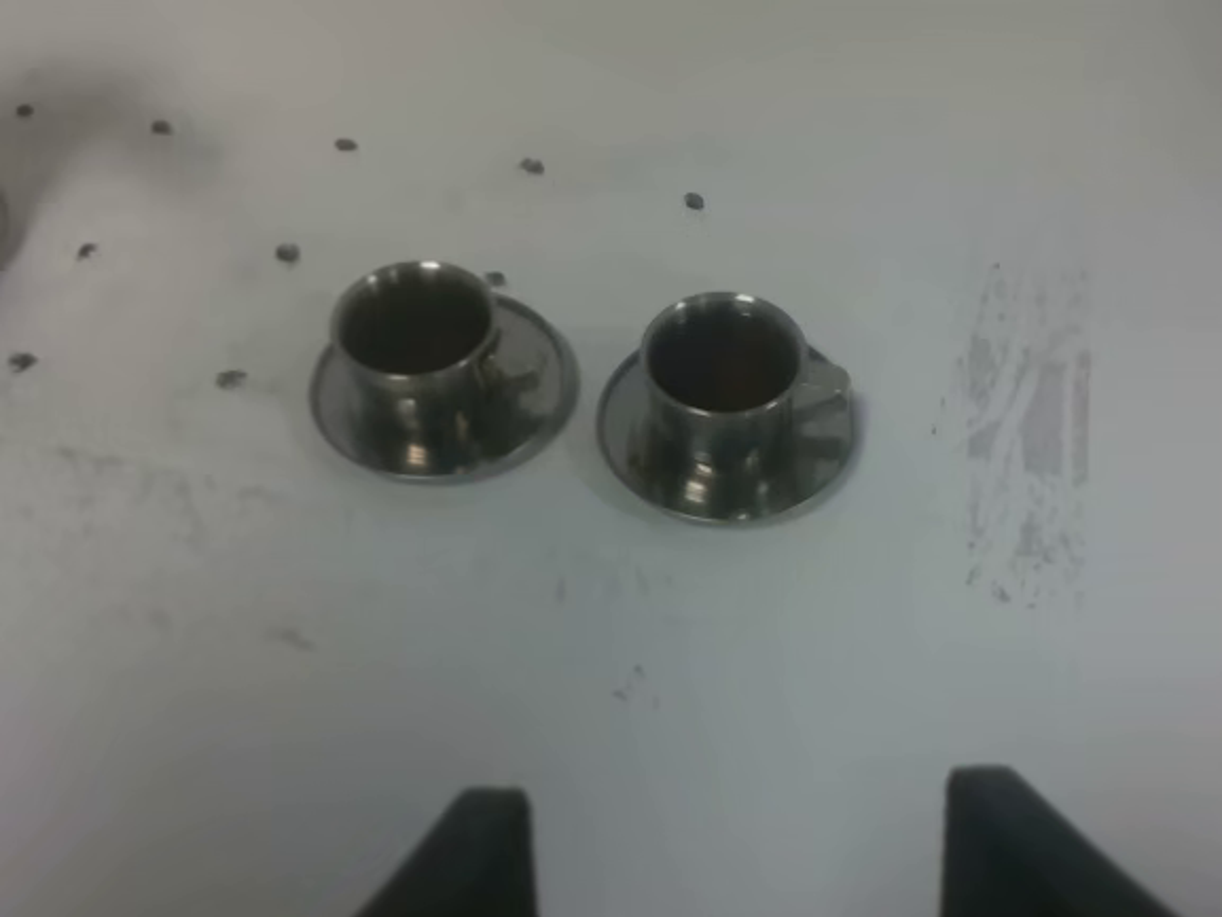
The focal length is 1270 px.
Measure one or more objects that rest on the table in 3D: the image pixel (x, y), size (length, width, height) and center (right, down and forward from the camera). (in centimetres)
metal saucer: [822, 447], [9.2, 6.0, 1.5], [3.9, -0.4, 45.1] cm

